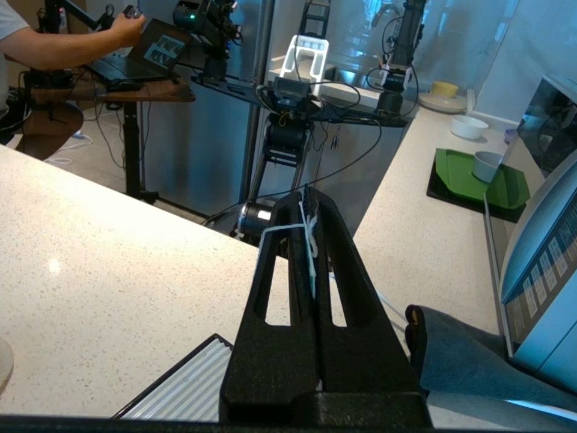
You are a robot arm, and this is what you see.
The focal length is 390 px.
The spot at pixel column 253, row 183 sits 139 cm from the camera.
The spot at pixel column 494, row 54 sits 138 cm from the camera.
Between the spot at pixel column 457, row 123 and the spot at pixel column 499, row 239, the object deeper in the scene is the spot at pixel column 457, row 123.
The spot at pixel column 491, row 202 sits 78 cm from the camera.
